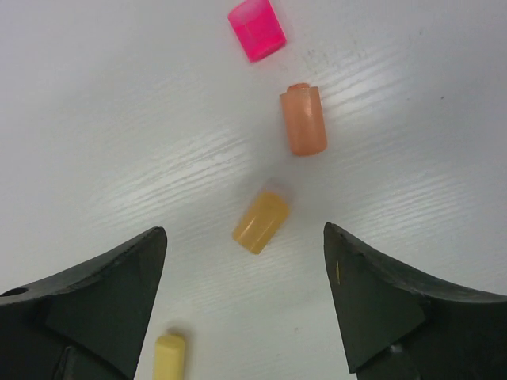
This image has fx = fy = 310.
Question: The pink pen cap at x=256, y=25, the orange cap at x=302, y=107: which is nearer to the fingertips? Tell me briefly.
Answer: The nearer one: the orange cap.

